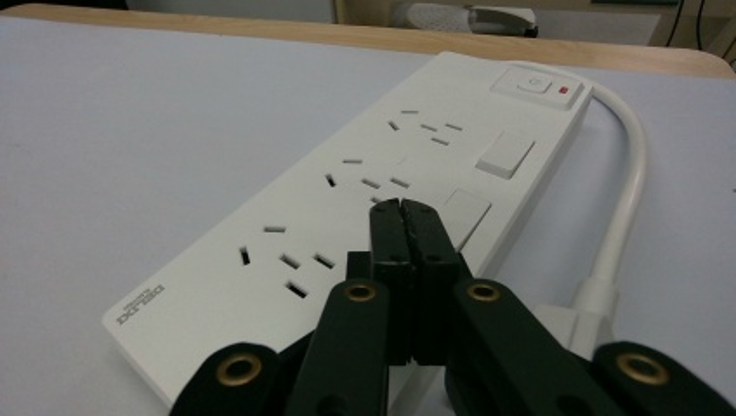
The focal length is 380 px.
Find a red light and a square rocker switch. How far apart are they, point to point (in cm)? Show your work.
Red light: pixel (563, 91), depth ≈ 17.8 cm
Square rocker switch: pixel (464, 215), depth ≈ 12.9 cm
Difference in the image plane ≈ 8.4 cm
Depth difference = 17.8 - 12.9 = 4.9 cm
Distance = √(difference in the image plane² + depth difference²) = √(8.4² + 4.9²) = 9.7 cm
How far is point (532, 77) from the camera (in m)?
0.189
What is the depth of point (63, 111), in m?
0.250
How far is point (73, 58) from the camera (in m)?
0.313
